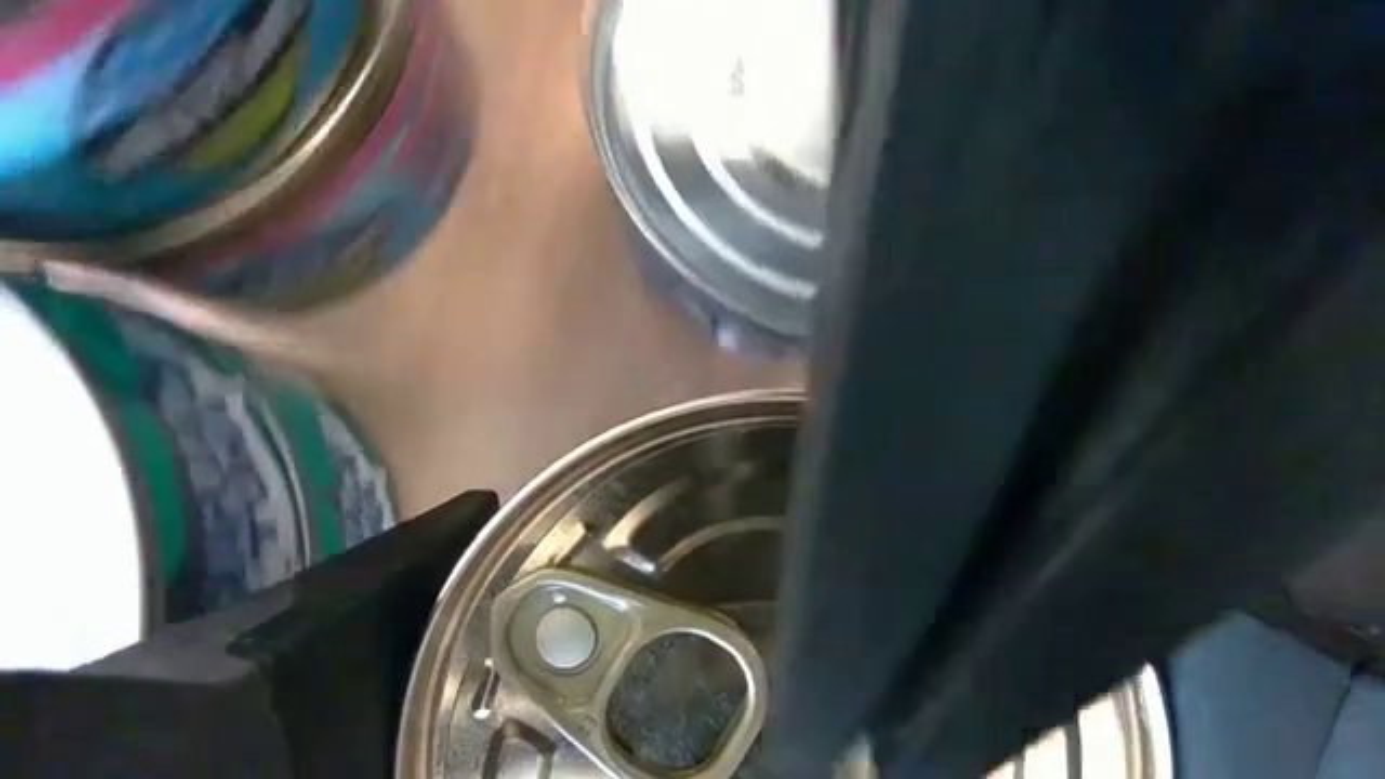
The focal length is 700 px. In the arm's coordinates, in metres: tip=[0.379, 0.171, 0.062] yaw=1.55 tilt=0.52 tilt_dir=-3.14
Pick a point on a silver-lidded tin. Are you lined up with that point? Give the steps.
Silver-lidded tin: at (708, 133)
Going straight down, the gripper lands at: (763, 518)
Error right in the image: about -0.008 m
Error up in the image: about 0.054 m
Image right, in the arm's axes = (cos(yaw), sin(yaw)) = (cos(1.55), sin(1.55)) = (0.021, 1.000)
Image up, in the arm's axes = (-sin(yaw), cos(yaw)) = (-1.000, 0.021)
Move = error right * image right + error up * image up = -0.008 * (0.021, 1.000) + 0.054 * (-1.000, 0.021) = (-0.054, -0.007) m
Goal = tip + move = (0.379, 0.171) + (-0.054, -0.007) = (0.325, 0.164) m
Length of the move = sqrt((-0.054)^2 + (-0.007)^2) = 0.054 m
Lined up (within 0.02 m)? 0.054 >= 0.02, so no
